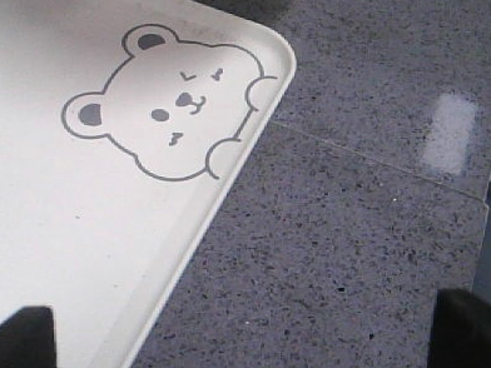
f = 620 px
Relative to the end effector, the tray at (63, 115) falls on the left.
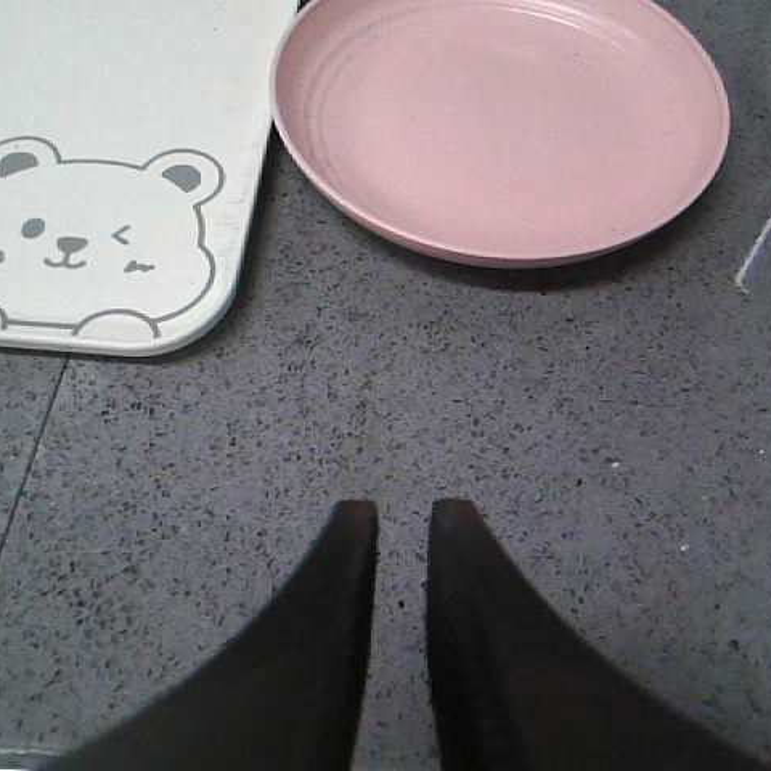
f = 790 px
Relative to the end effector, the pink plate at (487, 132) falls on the right.
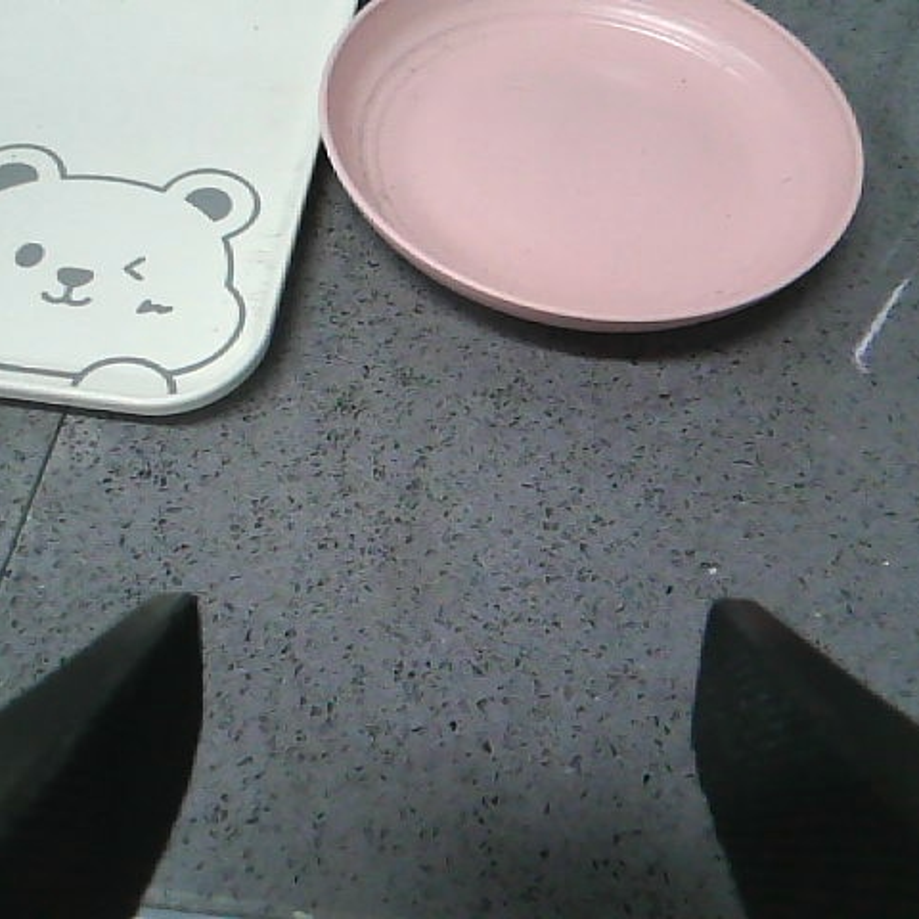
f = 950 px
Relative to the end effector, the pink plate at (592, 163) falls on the right.
